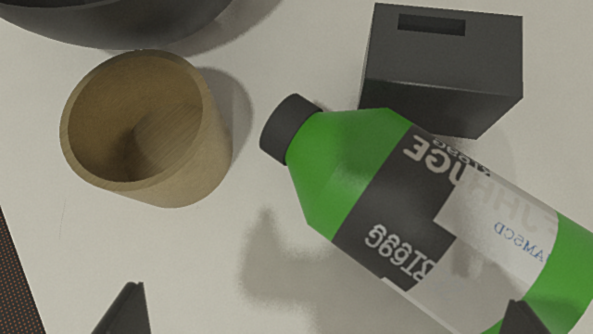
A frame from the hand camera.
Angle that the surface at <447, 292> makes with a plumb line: 43 degrees
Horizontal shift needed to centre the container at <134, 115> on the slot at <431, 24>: 13 centimeters
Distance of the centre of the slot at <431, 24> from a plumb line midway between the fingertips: 12 centimeters
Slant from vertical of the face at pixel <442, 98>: 0 degrees
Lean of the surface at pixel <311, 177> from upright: 38 degrees
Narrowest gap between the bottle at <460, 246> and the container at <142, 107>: 2 centimeters
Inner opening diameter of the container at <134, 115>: 6 centimeters
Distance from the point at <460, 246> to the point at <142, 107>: 16 centimeters
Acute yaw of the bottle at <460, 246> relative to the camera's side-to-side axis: 37 degrees
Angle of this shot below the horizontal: 72 degrees
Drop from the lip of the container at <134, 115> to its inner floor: 4 centimeters
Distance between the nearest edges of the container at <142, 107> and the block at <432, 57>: 6 centimeters
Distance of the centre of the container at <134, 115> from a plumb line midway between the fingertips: 11 centimeters
